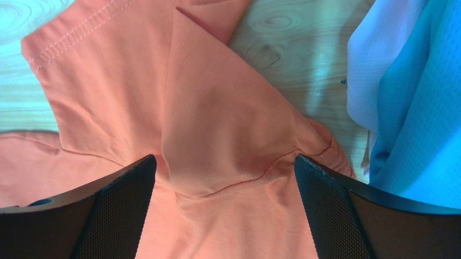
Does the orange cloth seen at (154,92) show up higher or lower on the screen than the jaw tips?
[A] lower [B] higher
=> [B]
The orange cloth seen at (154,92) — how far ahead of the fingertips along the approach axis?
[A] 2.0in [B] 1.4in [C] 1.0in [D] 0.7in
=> [B]
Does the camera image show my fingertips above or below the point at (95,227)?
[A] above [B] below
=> [A]
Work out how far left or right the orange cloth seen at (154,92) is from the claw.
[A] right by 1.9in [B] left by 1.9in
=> [B]
